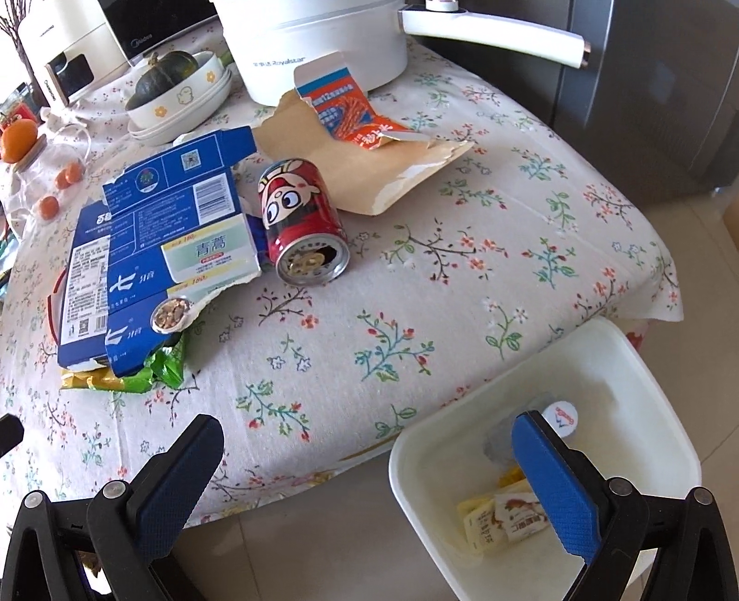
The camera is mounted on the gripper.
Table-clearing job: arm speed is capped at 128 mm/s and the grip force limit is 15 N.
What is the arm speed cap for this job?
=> 128 mm/s
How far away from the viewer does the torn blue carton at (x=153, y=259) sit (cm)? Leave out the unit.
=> 19.6
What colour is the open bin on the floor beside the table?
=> White or off-white
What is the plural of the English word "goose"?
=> Geese
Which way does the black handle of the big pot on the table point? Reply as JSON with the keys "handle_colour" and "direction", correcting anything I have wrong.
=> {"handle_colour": "white, not black", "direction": "towards the right of the photo"}
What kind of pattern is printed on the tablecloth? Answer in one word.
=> Floral
